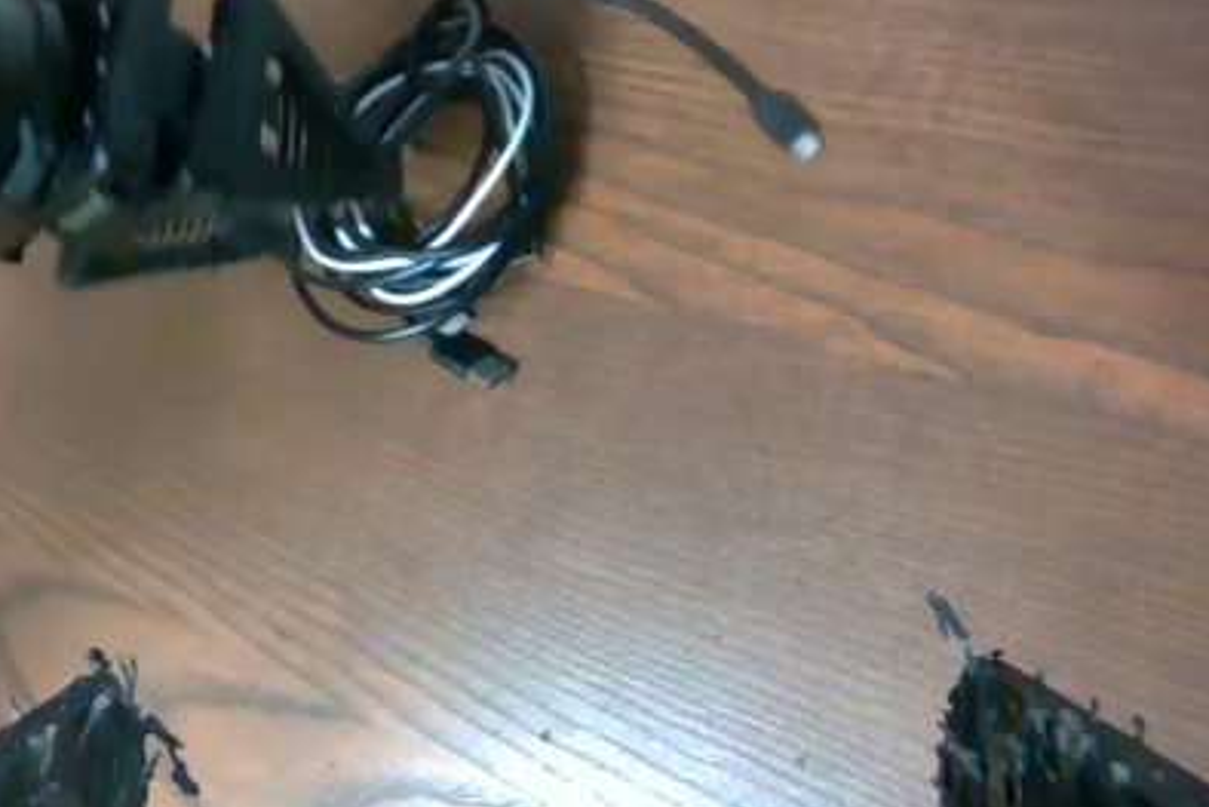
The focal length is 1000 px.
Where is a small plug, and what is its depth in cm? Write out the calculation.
Pixel: (787, 121)
Edge pixels: (759, 93), (818, 152)
Span in the image = sqrt((818 - 759)**2 + (152 - 93)**2) = 83 px
True span ~ 3.1 cm
Depth = focal length * true span / span in the image = 1000 * 3.1 / 83 = 37.3 cm
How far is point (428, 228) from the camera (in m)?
0.37
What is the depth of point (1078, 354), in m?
0.30
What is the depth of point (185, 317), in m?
0.46
